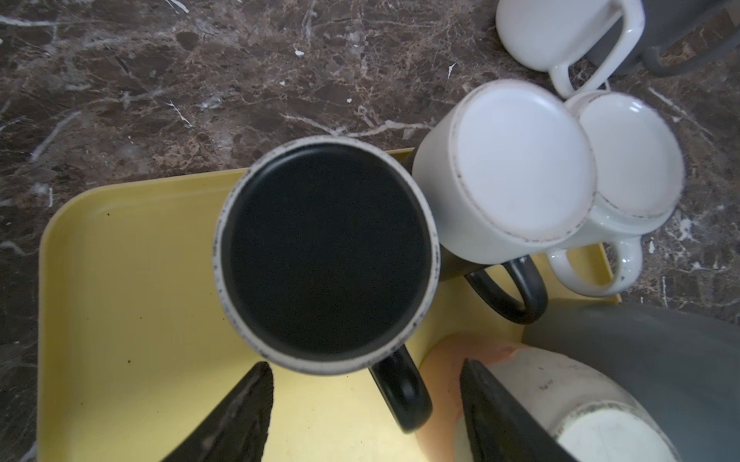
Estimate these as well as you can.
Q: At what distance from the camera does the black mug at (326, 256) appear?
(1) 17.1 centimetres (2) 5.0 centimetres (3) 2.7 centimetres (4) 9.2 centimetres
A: (4) 9.2 centimetres
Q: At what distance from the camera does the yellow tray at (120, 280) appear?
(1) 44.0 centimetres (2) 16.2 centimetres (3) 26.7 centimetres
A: (2) 16.2 centimetres
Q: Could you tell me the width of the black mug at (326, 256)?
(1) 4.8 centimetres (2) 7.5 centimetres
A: (2) 7.5 centimetres
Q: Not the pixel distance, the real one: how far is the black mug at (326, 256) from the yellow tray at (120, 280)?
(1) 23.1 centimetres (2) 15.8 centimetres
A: (2) 15.8 centimetres
